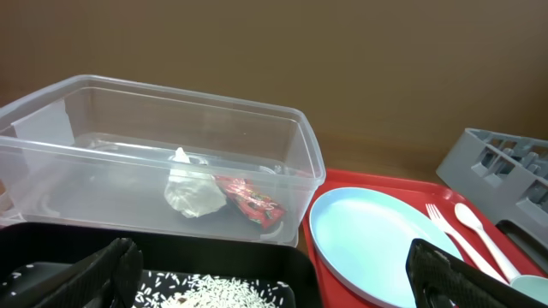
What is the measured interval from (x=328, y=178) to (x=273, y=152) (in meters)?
0.099

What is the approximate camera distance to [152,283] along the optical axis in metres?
0.250

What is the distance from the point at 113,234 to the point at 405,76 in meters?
0.603

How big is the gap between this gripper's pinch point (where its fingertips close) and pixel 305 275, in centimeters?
18.3

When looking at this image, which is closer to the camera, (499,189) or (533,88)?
(499,189)

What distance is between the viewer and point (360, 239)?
347mm

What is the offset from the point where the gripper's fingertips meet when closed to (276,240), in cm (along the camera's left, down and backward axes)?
(-0.2, 6.1, -21.1)

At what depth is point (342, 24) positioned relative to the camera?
534 millimetres

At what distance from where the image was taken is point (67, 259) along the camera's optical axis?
0.248 m

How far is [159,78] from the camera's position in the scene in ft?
1.852

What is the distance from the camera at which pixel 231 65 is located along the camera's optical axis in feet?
1.840

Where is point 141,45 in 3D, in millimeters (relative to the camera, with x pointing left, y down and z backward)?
(256, -210, -529)

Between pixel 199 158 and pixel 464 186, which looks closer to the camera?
pixel 199 158

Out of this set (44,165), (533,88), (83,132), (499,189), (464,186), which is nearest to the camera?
(44,165)

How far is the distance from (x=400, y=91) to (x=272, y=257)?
0.506 m

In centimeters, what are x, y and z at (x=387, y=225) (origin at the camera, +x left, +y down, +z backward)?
(-15.5, 9.7, -38.2)

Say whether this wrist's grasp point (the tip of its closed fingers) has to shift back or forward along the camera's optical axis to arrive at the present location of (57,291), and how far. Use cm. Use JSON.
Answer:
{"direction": "back", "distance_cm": 3.4}

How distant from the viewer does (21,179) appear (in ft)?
0.823

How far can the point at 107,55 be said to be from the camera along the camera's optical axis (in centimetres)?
53.4

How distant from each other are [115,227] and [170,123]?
17.8cm

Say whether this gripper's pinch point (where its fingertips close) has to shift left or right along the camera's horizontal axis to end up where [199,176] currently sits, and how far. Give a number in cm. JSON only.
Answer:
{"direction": "left", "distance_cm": 6.7}

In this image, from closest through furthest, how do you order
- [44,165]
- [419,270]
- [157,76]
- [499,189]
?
[419,270], [44,165], [499,189], [157,76]

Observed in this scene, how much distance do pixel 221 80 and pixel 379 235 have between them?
41.8cm

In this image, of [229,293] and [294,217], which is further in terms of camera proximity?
[294,217]

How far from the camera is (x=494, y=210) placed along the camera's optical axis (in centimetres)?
43.3

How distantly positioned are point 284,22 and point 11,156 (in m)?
0.456

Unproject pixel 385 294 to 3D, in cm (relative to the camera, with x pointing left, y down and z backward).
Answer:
(-11.4, 14.4, -28.4)
